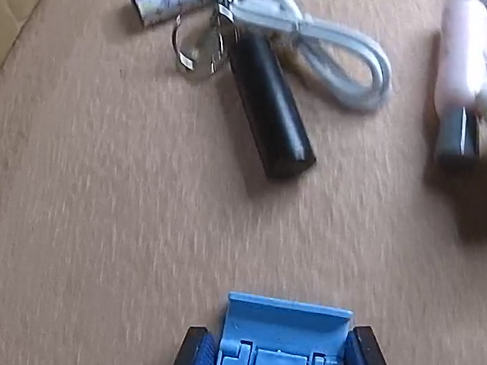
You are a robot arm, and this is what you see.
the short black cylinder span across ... 16 mm
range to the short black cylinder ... 132 mm
